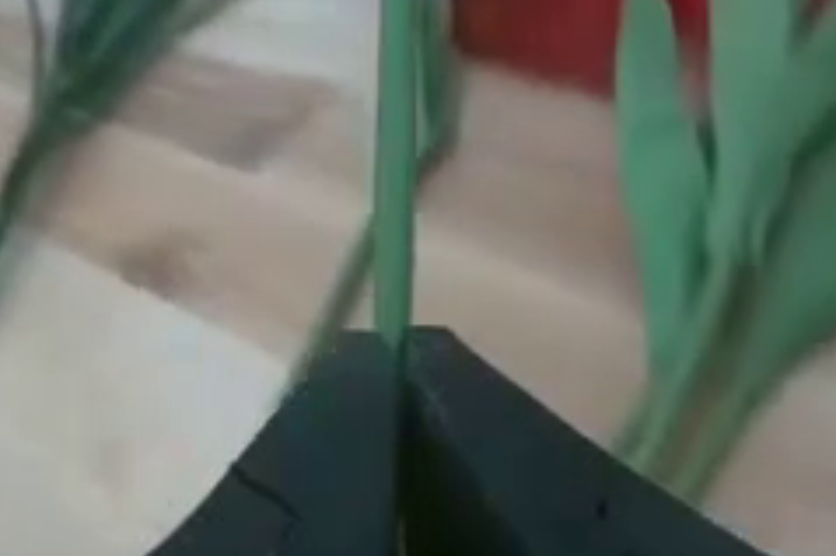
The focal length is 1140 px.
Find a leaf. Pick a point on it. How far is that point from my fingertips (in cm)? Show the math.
Where the fingertips would meet: at (394, 371), depth: about 10.9 cm
Leaf: at (655, 134), depth: about 23.7 cm
Ahead = object depth - fingertip depth = 23.7 - 10.9 = 12.8 cm
Right of the fingertips: about 6.7 cm
Down from the fingertips: about -2.8 cm
Distance = sqrt(ahead^2 + right^2 + down^2) = sqrt(12.8^2 + 6.7^2 + (-2.8)^2) = 14.7 cm
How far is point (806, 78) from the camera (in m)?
0.23
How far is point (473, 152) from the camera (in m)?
0.28
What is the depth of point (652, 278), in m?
0.22
